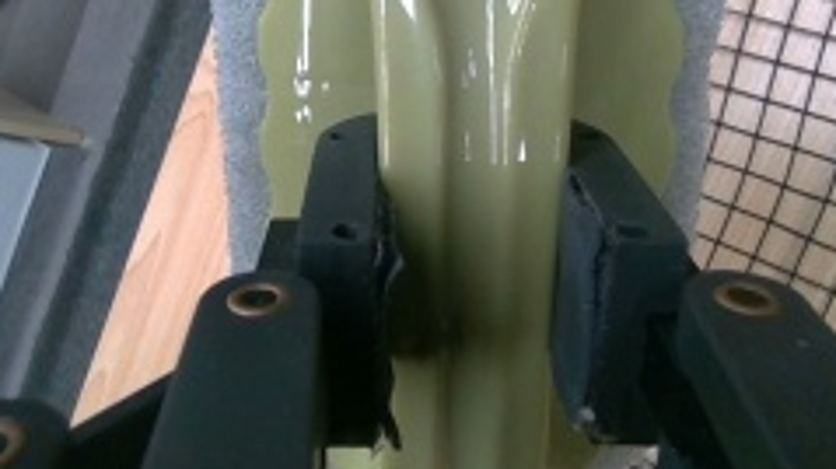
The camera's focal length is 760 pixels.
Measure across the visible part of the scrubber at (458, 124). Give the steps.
Actual size ≈ 8.0 cm
Edge pixels: (222, 98), (705, 152)
Apparent size = √((705 - 222)² + (152 - 98)²) = 486 px
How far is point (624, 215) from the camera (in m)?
0.080
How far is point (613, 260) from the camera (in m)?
0.076
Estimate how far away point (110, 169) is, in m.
1.444
